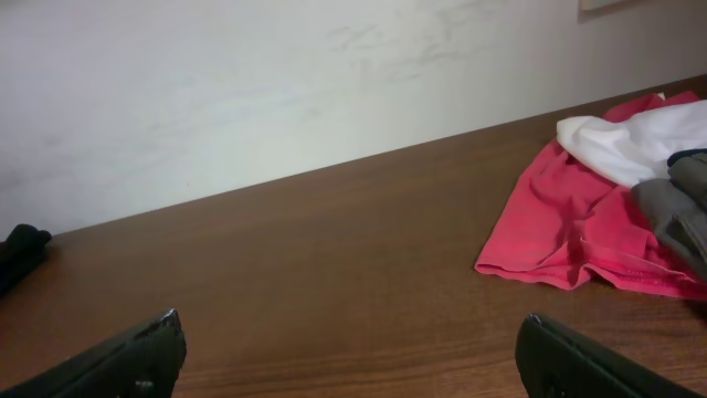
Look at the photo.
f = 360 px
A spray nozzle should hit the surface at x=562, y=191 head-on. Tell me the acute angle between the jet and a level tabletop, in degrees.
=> 89
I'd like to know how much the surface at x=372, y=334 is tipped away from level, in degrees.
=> 0
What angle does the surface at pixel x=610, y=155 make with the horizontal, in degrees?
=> 7
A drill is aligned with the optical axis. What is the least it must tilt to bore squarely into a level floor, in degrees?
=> 62
